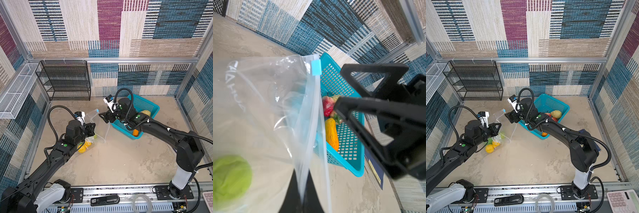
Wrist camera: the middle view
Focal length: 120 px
| the point at [411, 195]-the point at [375, 144] closer to camera | The point at [375, 144] |
| farthest of the point at [340, 146] and the point at [412, 200] | The point at [412, 200] |
| more remote of the point at [365, 34] and the point at [354, 184] | The point at [365, 34] |
| the point at [411, 195]–the point at [343, 91] distance | 56.9 centimetres |
